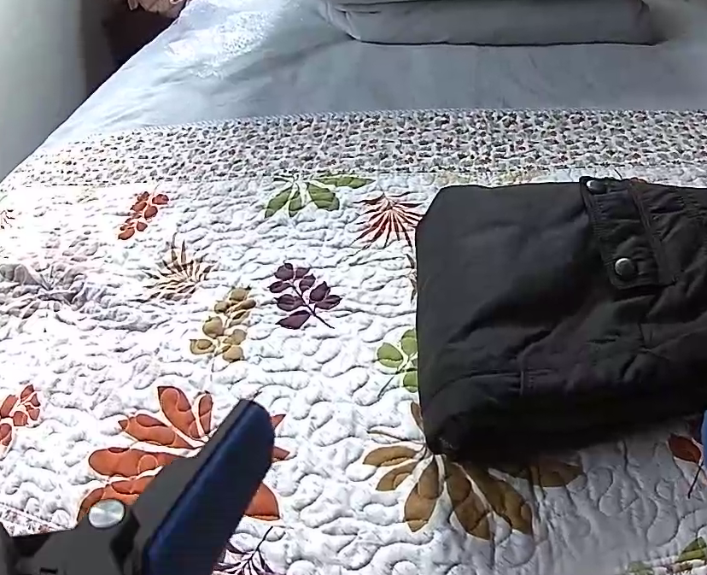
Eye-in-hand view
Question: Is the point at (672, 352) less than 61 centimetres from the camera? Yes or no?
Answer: yes

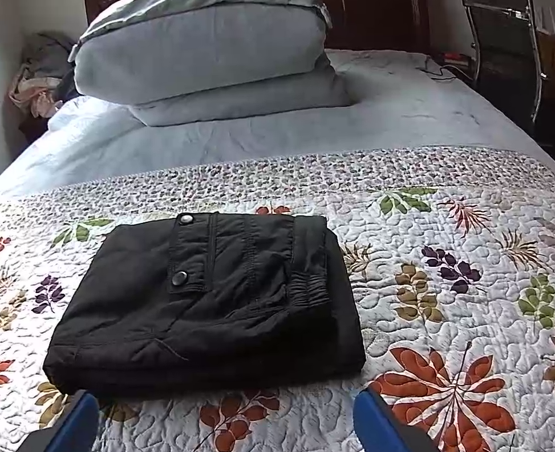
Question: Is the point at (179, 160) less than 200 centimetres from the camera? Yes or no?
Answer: yes

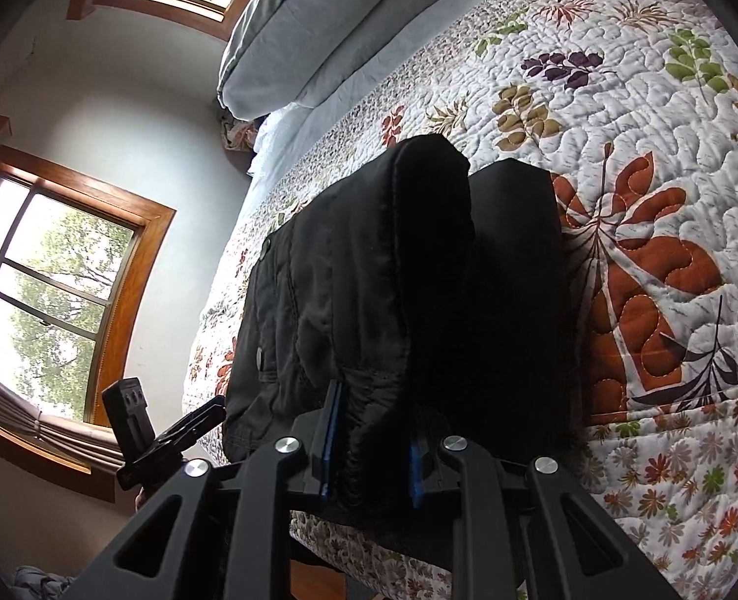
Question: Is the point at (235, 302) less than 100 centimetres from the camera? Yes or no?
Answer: yes

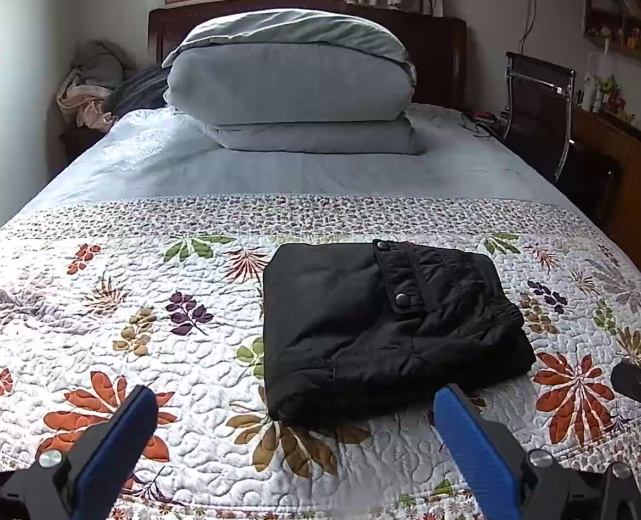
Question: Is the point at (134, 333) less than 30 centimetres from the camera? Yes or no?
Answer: no

